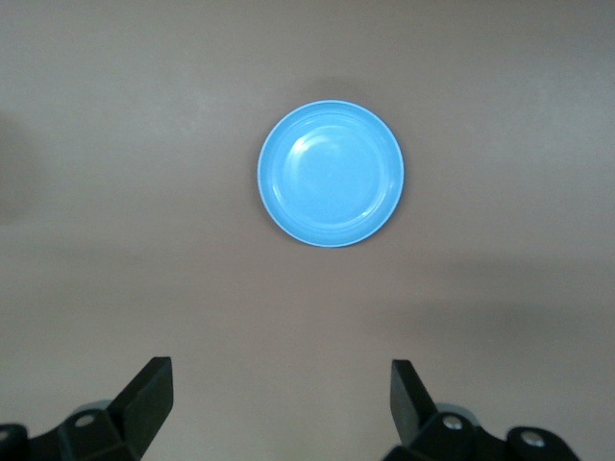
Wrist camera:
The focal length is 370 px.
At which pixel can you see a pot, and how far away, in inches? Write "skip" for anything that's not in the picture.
skip
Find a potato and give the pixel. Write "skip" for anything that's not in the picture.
skip
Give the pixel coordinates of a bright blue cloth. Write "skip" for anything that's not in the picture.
skip
